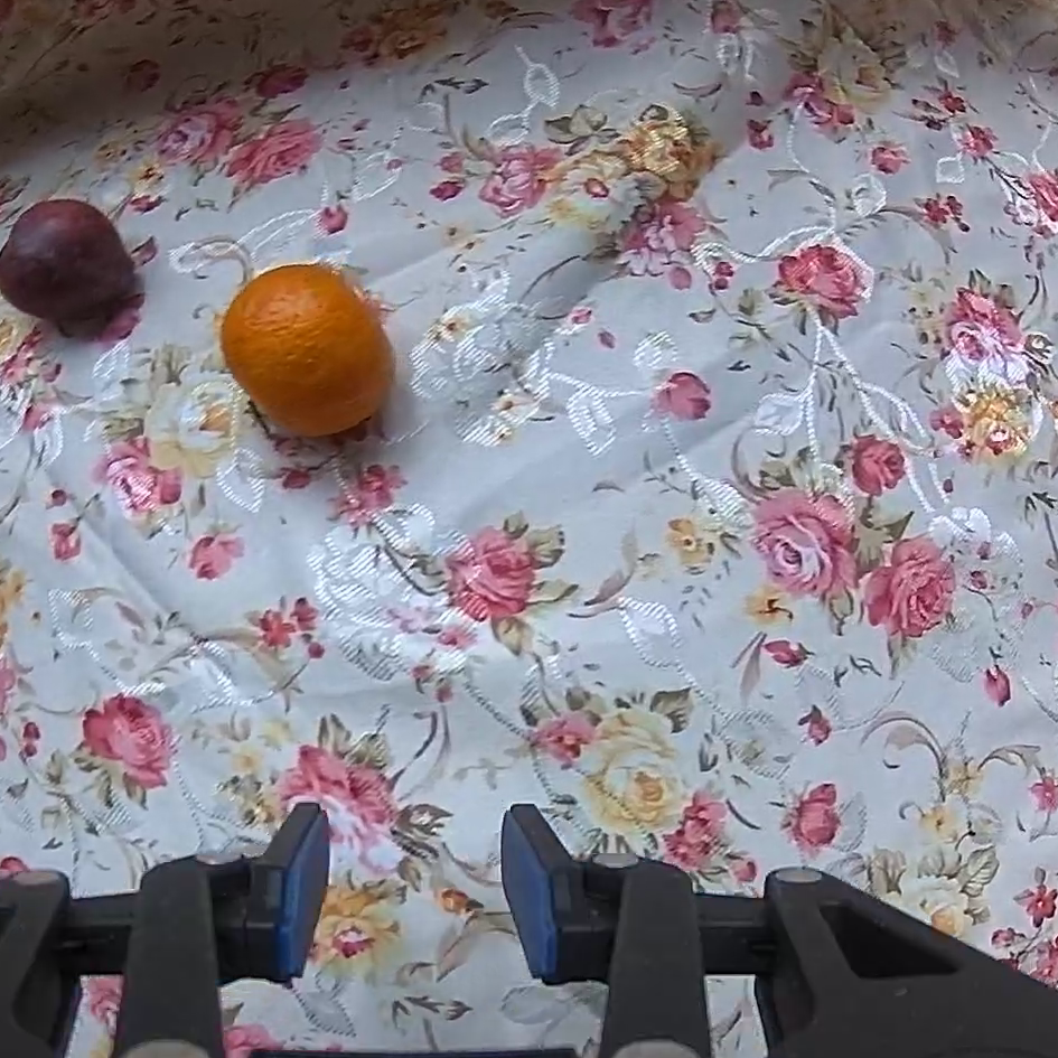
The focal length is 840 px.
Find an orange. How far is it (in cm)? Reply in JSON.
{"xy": [303, 343], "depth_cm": 17.6}
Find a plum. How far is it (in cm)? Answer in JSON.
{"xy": [67, 272], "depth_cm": 20.3}
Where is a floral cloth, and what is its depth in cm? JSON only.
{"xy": [820, 484], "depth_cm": 19.8}
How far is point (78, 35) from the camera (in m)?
0.21
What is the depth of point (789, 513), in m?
0.20
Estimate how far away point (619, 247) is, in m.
0.21
